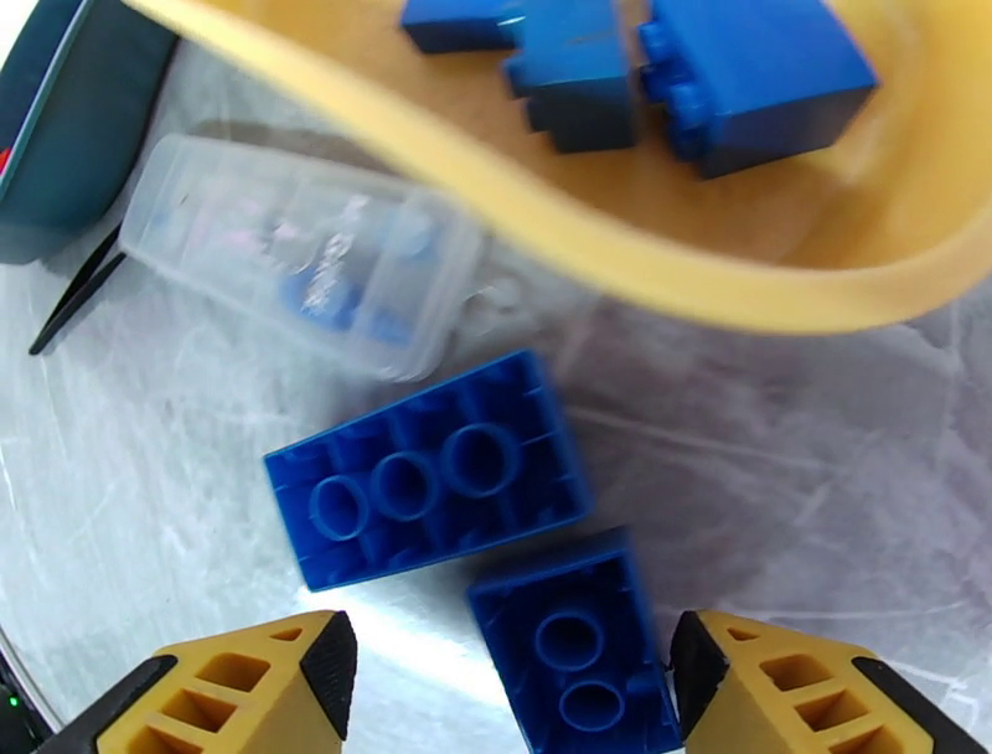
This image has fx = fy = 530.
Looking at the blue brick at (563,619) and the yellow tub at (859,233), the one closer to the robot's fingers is the blue brick.
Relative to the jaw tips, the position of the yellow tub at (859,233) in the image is higher.
